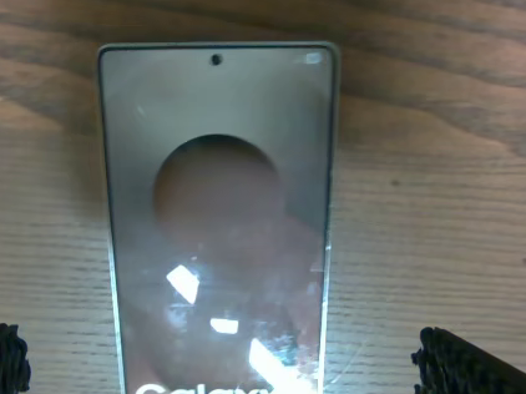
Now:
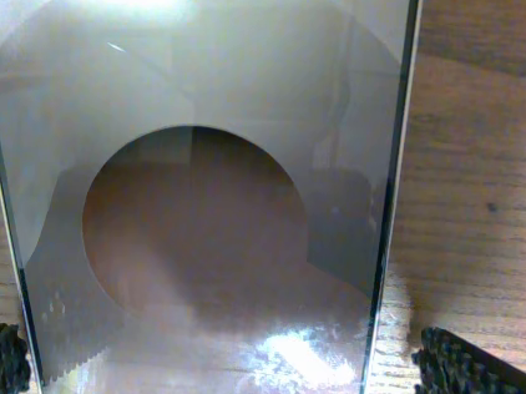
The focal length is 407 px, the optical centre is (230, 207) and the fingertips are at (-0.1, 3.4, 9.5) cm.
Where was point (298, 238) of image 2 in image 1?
[279, 200]
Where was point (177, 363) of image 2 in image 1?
[206, 283]
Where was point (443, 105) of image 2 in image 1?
[360, 123]
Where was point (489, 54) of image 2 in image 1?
[383, 94]
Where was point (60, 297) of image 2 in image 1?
[131, 243]
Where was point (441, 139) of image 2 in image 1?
[361, 143]
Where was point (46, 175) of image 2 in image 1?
[134, 164]
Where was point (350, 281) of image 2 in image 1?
[311, 229]
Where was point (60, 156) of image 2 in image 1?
[142, 153]
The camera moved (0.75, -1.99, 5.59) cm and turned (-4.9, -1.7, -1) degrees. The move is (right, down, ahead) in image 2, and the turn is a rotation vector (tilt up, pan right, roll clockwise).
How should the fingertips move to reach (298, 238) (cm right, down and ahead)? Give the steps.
In image 1: (279, 200)
Lens distortion: small
Corrected for the turn = (279, 200) rotated by (4.9, 1.7, 1) degrees = (292, 166)
Shift in y = 166 - 238 = -72 px
Pixels from centre = 166 - 207 = -41 px
Depth = (focal length * move down - pixels from centre * move ahead) / shift = (407 * (-1.99) - (-41) * 5.59) / (-72) = (-809.93 - (-229.19)) / (-72) = -580.74 / (-72) = 8.1 cm
Right of the camera = (x - centre x) * depth / focal length = (298 - 230) * 8.1 / 407 = 1.4 cm
Down from the camera = (y - centre y) * depth / focal length = (238 - 207) * 8.1 / 407 = 0.6 cm
From the fingertips = (right, down, depth) - fingertips = (1.4, 0.6, 8.1) - (-0.1, 3.4, 9.5) = (1.5, -2.8, -1.4) cm
Would the fingertips close on that exact spot? no
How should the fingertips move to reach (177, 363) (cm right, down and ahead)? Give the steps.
In image 1: (206, 283)
Lens distortion: small
Corrected for the turn = (206, 283) rotated by (4.9, 1.7, 1) degrees = (217, 247)
Shift in y = 247 - 363 = -116 px
Pixels from centre = 247 - 207 = 40 px
Depth = (focal length * move down - pixels from centre * move ahead) / shift = (407 * (-1.99) - 40 * 5.59) / (-116) = (-809.93 - 223.6) / (-116) = -1033.53 / (-116) = 8.9 cm
Right of the camera = (x - centre x) * depth / focal length = (177 - 230) * 8.9 / 407 = -1.2 cm
Down from the camera = (y - centre y) * depth / focal length = (363 - 207) * 8.9 / 407 = 3.4 cm
From the fingertips = (right, down, depth) - fingertips = (-1.2, 3.4, 8.9) - (-0.1, 3.4, 9.5) = (-1.1, 0.0, -0.6) cm
Would the fingertips close on that exact spot? yes
